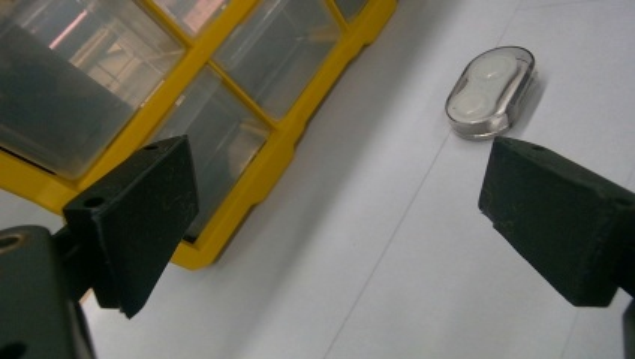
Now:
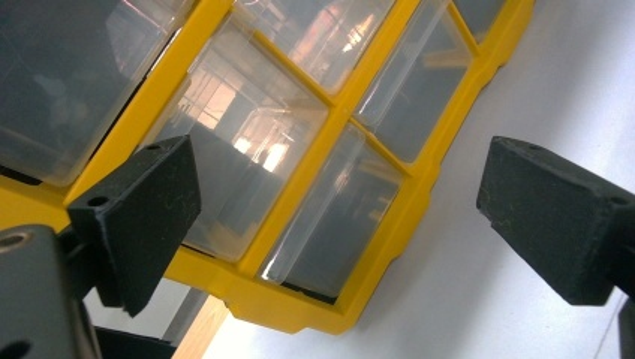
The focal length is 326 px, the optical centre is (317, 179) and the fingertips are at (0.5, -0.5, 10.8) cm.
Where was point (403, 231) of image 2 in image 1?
[264, 178]
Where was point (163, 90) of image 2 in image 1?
out of view
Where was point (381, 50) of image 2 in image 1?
[243, 1]
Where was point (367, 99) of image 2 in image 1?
[227, 46]
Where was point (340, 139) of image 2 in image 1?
[197, 79]
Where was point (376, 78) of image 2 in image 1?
[237, 28]
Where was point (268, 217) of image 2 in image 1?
[115, 140]
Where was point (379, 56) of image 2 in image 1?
[241, 7]
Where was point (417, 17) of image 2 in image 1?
out of view
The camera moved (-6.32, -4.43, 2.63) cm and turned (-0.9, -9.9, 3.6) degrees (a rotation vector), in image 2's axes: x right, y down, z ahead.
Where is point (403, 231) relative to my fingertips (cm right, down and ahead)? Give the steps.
In image 1: (264, 178)
Lens distortion: small
With the camera's turn undone = (264, 178) rotated by (0.9, 9.9, -3.6) degrees = (321, 174)
Parallax in x = 321 - 403 = -82 px
Pixels from centre = 321 - 317 = 4 px
Depth = (focal length * move right - pixels from centre * move ahead) / parallax = (326 * (-6.32) - 4 * 2.63) / (-82) = (-2060.32 - 10.52) / (-82) = -2070.84 / (-82) = 25.3 cm
Right of the camera = (x - centre x) * depth / focal length = (403 - 317) * 25.3 / 326 = 6.7 cm
Down from the camera = (y - centre y) * depth / focal length = (231 - 179) * 25.3 / 326 = 4.0 cm
From the fingertips = (right, down, depth) - fingertips = (6.7, 4.0, 25.3) - (0.5, -0.5, 10.8) = (6.2, 4.5, 14.5) cm
Between the fingers? no
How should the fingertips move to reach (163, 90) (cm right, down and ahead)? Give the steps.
In image 1: out of view, so can't triangulate
Estimated depth ≈ 15.2 cm
Right of the camera = (x - centre x) * depth / focal length = (163 - 317) * 15.2 / 326 = -7.2 cm
Down from the camera = (y - centre y) * depth / focal length = (90 - 179) * 15.2 / 326 = -4.1 cm
From the fingertips = (right, down, depth) - fingertips = (-7.2, -4.1, 15.2) - (0.5, -0.5, 10.8) = (-7.7, -3.6, 4.4) cm
Between the fingers? no
